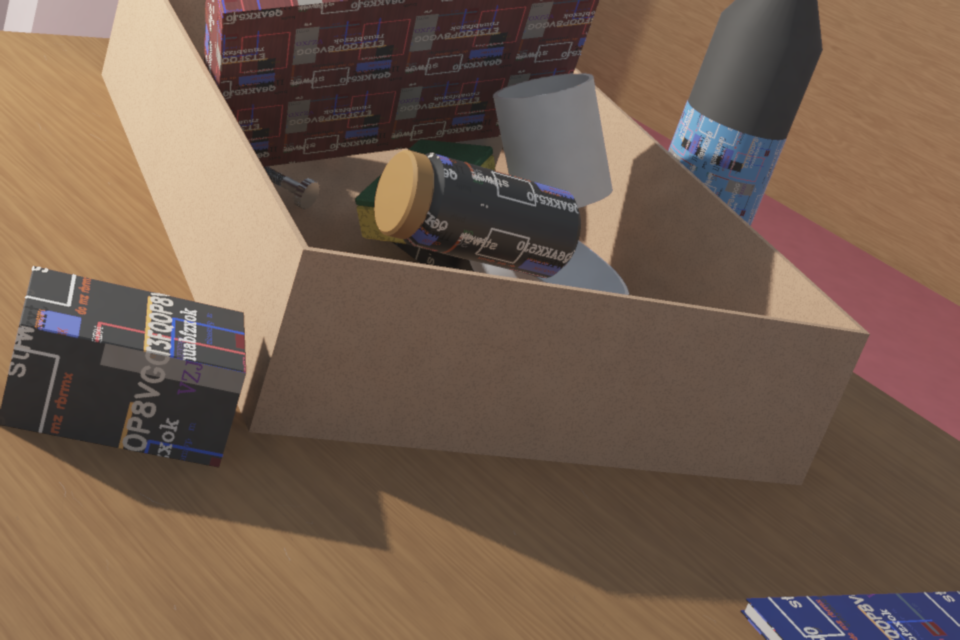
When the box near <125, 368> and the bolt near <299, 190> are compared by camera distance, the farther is the bolt.
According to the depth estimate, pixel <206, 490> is 88 centimetres from the camera.
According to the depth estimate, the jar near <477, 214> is 103 centimetres from the camera.
